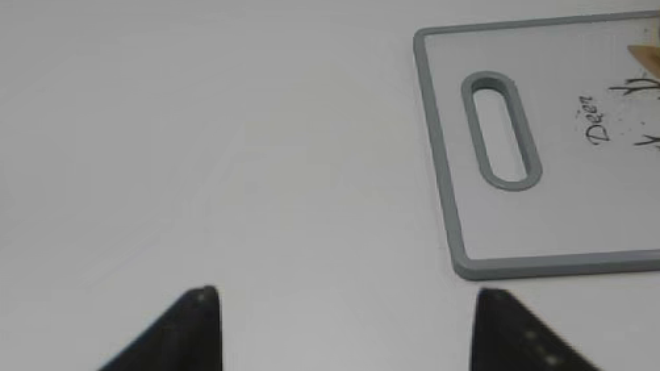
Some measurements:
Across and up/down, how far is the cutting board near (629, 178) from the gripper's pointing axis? You'd move 0.184 metres to the right and 0.081 metres down.
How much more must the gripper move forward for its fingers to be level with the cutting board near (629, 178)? 0.285 metres more.
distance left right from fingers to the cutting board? 0.184 metres to the right, approximately.
